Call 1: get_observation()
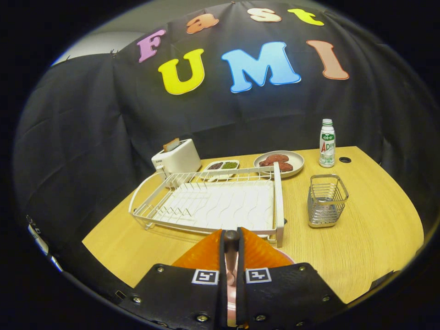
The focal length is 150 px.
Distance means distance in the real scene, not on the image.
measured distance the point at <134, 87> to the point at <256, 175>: 94.7 cm
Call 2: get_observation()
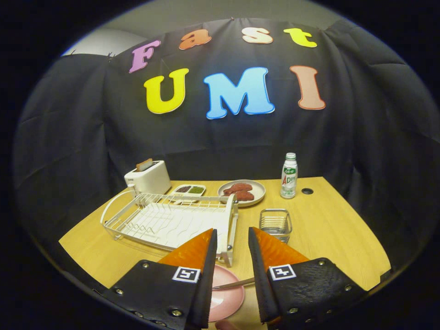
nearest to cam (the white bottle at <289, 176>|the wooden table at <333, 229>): The wooden table
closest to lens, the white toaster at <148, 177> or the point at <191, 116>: The white toaster at <148, 177>
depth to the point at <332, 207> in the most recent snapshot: 38.5 cm
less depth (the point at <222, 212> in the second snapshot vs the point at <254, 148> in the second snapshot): The point at <222, 212> in the second snapshot
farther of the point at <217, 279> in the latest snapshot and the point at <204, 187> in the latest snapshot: The point at <204, 187> in the latest snapshot
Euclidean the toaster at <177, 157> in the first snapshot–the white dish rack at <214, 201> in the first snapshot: 24.9 cm
